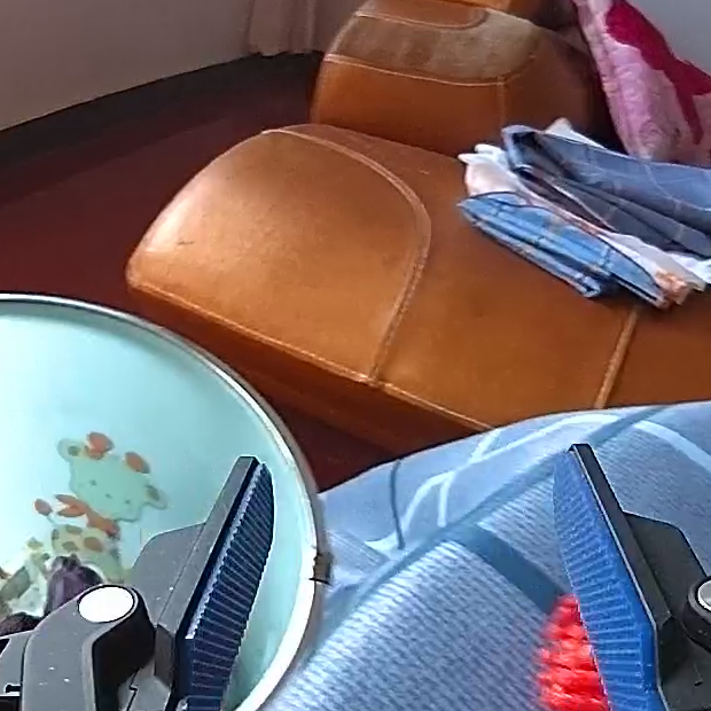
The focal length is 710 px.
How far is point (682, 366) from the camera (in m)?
0.768
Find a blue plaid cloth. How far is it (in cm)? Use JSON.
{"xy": [590, 265], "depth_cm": 83.3}
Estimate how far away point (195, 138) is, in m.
2.025
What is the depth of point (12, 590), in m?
0.298
